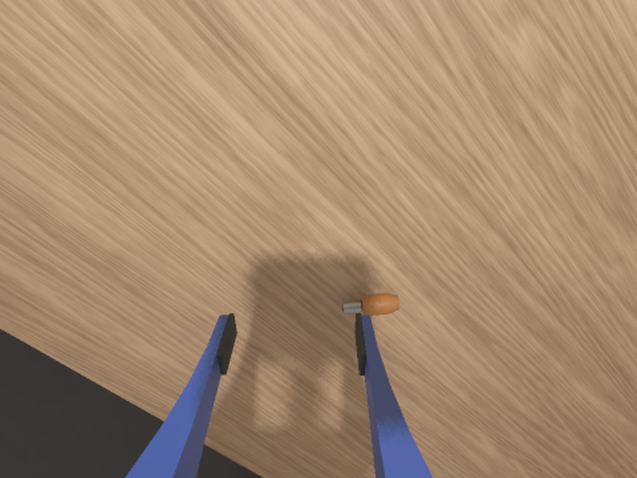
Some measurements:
Query: How far back from the lens is the plug located at (373,304)? [cm] Round it.
Result: about 24 centimetres
Query: Checking: how far is point (493,462) from my camera right now? [cm] Round it.
Result: about 35 centimetres
Query: Find the depth of point (51,321). [cm] Round it.
Result: about 28 centimetres
Query: What's the distance from my viewpoint to point (140,387)? [cm] Round it.
Result: about 31 centimetres
Query: Which is at less depth: point (315,59) or point (332,279)?
Result: point (315,59)
Query: Estimate how far from the lens point (408,4) is. [cm] Round it.
Result: about 17 centimetres
